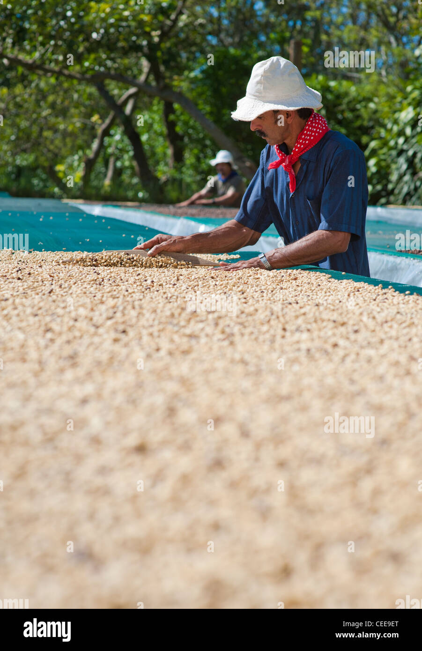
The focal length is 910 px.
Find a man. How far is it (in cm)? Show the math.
Position in the image: (291, 183)
Edges: (289, 265), (295, 66)
Apparent span = √((295 − 289)² + (265 − 66)²) = 199 px
Real span ≈ 70.8 cm
Distance from the camera = focal length × real span / apparent span = 910 × 70.8 / 199 = 323.8 cm
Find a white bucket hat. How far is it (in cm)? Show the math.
Position in the image: (275, 90)
Edges: (238, 101), (316, 90)
Apparent span = √((316 − 238)² + (101 − 90)²) = 79 px
Real span ≈ 27.4 cm
Distance from the camera = focal length × real span / apparent span = 910 × 27.4 / 79 = 315.6 cm
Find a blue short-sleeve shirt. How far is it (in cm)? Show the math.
Position in the image: (314, 198)
Edges: (255, 176), (365, 218)
Apparent span = √((365 − 255)² + (218 − 176)²) = 118 px
Real span ≈ 43.0 cm
Distance from the camera = focal length × real span / apparent span = 910 × 43.0 / 118 = 331.6 cm
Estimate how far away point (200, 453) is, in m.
2.033
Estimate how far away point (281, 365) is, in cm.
230.9
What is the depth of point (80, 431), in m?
2.087
